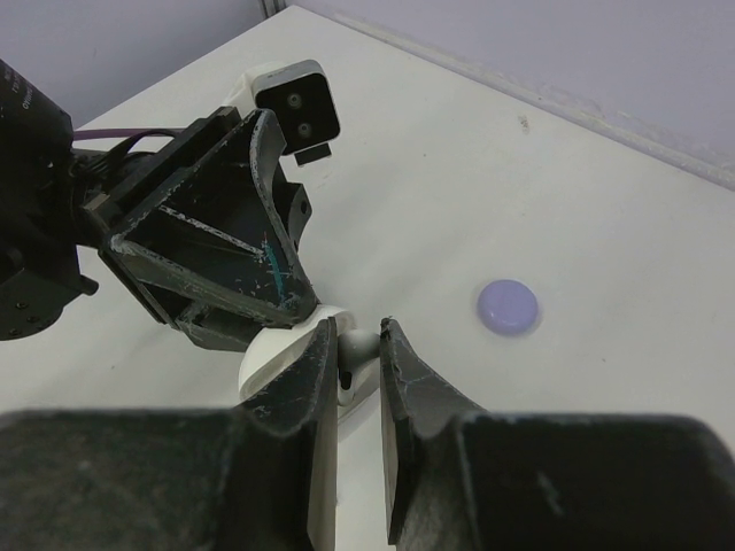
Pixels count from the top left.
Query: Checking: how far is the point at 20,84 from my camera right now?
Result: Somewhere near 7.7 inches.
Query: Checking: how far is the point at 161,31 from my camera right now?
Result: Somewhere near 25.4 inches.
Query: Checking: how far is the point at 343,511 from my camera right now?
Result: Somewhere near 12.3 inches.
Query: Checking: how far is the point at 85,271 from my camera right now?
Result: Somewhere near 17.8 inches.
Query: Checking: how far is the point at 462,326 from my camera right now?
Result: Somewhere near 15.2 inches.
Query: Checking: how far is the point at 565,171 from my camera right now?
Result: Somewhere near 18.7 inches.
